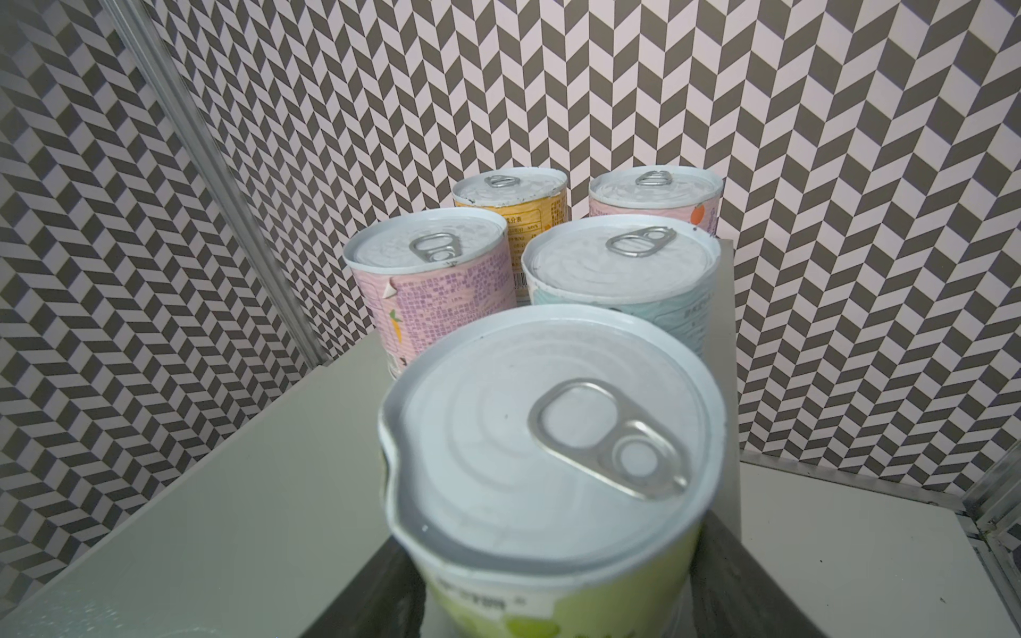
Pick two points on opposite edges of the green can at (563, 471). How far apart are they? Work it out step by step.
Physical size ≈ 5.9 cm
Edge pixels: (386, 471), (720, 471)
Apparent size = 720 - 386 = 334 px
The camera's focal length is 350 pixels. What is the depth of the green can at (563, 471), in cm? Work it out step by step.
Distance = focal length * physical size / apparent size = 350 * 5.9 / 334 = 6.2 cm
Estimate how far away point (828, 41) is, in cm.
28.7
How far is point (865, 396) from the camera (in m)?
0.419
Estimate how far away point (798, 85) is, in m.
0.307
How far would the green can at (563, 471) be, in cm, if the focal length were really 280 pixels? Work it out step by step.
Distance = focal length * physical size / apparent size = 280 * 5.9 / 334 = 4.9 cm
